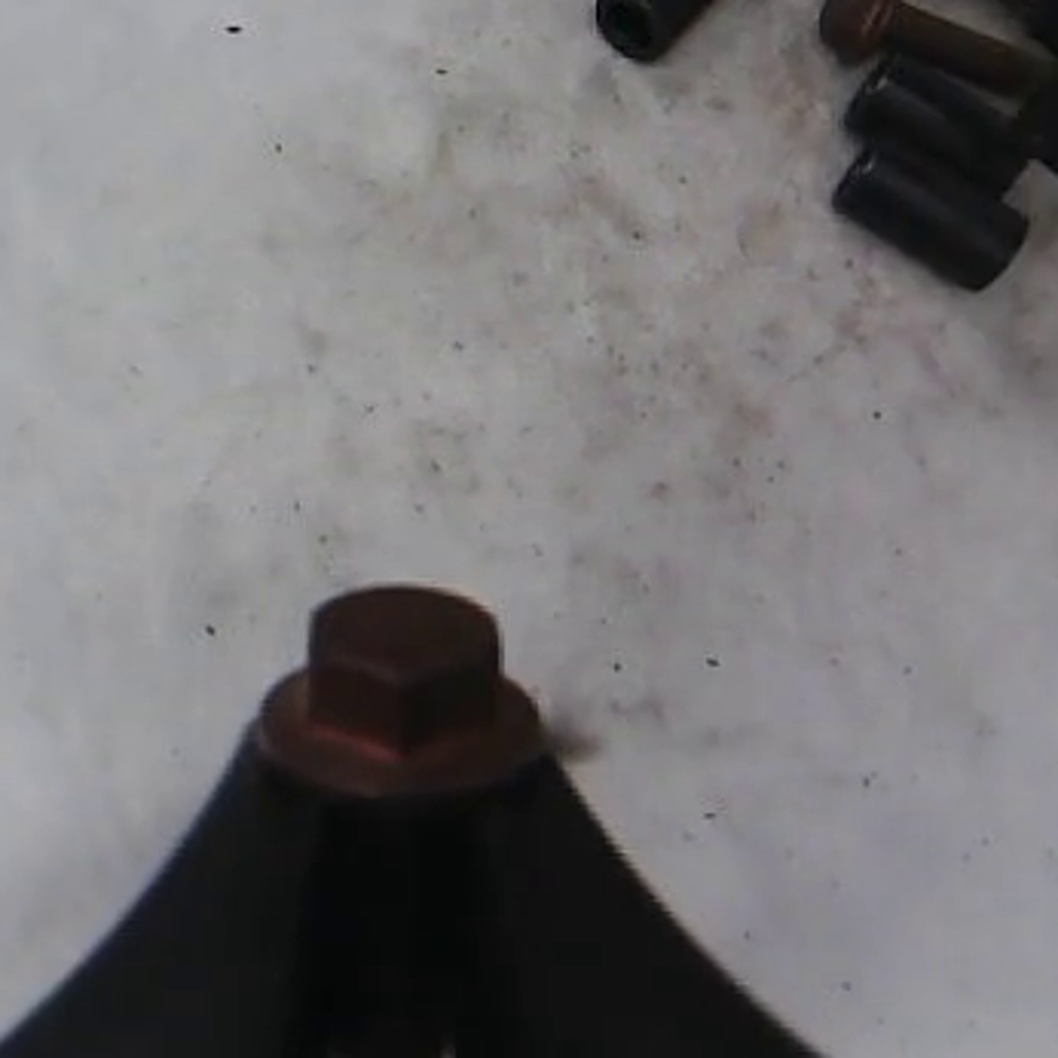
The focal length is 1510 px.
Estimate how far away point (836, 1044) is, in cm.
25.8
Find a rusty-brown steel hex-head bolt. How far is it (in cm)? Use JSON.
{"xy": [402, 704], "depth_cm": 10.2}
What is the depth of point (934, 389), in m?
0.300
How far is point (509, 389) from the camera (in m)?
0.287
